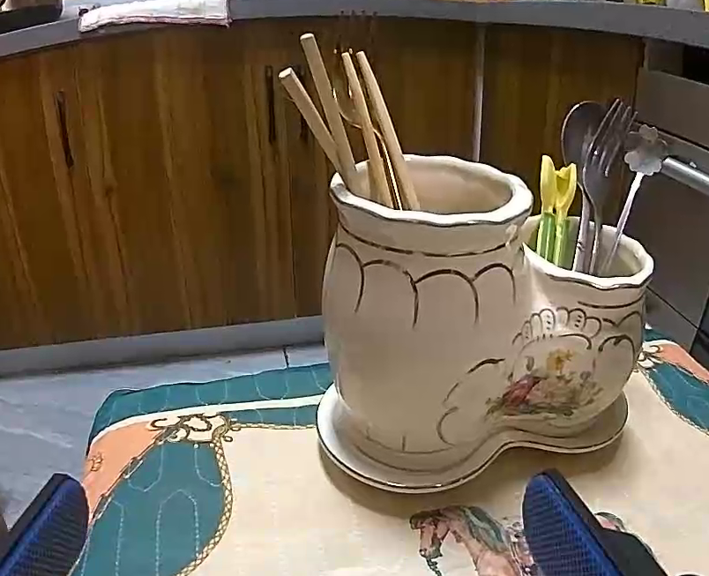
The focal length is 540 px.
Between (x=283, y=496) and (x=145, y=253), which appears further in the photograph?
(x=145, y=253)

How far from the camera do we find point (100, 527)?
8.98 inches

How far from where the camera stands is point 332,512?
9.89 inches

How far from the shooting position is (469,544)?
23.4 centimetres

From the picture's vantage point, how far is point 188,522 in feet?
0.779

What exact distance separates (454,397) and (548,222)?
0.390 feet

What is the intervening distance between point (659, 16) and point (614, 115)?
0.399 meters

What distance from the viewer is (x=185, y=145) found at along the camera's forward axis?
0.987m

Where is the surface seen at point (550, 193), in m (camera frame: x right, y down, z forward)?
(0.107, -0.052, 0.279)

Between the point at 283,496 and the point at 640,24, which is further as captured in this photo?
the point at 640,24

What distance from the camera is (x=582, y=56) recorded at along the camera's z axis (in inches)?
28.64

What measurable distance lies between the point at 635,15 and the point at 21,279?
1.207 meters

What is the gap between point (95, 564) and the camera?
0.208 m

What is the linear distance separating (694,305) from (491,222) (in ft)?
1.777

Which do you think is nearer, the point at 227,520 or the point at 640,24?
the point at 227,520

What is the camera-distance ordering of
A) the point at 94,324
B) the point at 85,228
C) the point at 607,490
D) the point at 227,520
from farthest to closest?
the point at 94,324 > the point at 85,228 > the point at 607,490 > the point at 227,520

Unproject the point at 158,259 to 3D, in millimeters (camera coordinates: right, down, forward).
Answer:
(-406, -63, 1078)

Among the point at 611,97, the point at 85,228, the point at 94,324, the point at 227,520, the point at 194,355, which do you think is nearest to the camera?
the point at 227,520

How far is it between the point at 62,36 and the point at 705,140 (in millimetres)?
1013

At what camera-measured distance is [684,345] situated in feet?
1.966

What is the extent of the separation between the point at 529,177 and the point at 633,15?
0.409m

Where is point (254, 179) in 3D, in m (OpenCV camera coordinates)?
(-0.196, -0.217, 1.054)

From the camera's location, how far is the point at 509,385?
234 mm
